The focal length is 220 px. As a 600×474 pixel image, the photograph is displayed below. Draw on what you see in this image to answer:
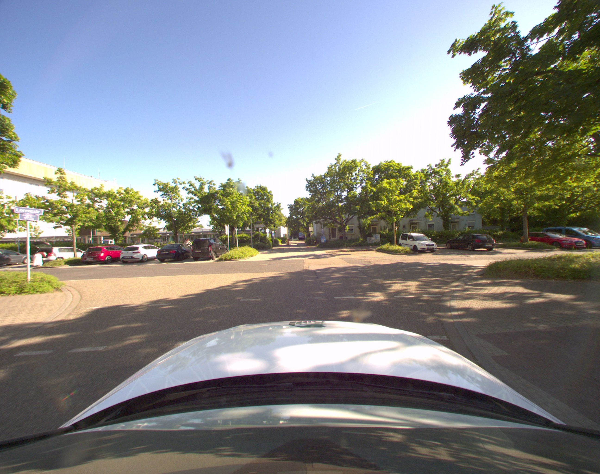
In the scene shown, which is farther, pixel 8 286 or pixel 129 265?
pixel 129 265

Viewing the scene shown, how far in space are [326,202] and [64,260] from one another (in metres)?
24.9

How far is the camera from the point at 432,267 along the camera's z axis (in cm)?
974

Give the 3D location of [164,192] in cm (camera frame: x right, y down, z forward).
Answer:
(-1745, -529, 2794)

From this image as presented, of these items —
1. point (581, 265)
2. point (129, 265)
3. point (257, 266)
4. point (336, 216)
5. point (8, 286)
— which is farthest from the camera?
point (336, 216)

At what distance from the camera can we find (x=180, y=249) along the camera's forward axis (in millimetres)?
18880

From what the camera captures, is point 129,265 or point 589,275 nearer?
point 589,275

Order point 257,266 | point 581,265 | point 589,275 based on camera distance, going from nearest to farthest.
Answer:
point 589,275 < point 581,265 < point 257,266

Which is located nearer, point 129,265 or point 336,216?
point 129,265

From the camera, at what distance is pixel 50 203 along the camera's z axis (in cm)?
1875

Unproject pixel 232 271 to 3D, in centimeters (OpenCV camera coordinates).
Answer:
(-340, 167, 1072)

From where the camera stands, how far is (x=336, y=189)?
25.9 meters

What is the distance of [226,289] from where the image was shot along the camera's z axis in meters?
6.76

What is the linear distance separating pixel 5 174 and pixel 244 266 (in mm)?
10478

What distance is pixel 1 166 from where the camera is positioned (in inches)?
365

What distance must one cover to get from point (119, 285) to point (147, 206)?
21.9 metres

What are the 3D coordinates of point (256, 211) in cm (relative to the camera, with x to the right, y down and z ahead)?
(-614, -312, 2909)

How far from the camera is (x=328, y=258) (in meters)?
15.9

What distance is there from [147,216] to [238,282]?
966 inches

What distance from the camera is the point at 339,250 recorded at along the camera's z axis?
22.0m

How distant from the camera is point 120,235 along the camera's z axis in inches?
1141

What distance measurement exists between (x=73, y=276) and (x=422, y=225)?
41114 millimetres

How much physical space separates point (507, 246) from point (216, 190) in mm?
28454
